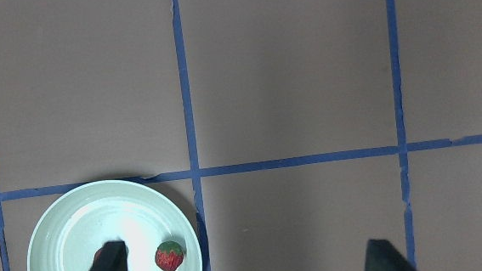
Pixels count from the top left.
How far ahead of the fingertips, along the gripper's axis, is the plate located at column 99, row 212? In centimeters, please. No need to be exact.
28 centimeters along the approach axis.
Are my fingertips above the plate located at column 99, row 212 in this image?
No.
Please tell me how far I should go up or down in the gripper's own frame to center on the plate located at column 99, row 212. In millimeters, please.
Move the gripper 87 millimeters down.
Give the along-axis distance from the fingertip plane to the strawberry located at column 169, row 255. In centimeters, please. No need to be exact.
About 26 centimeters along the axis.
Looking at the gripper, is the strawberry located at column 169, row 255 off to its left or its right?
Pretty sure it's left.
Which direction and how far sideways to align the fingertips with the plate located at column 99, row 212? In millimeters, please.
It's 153 millimeters left.
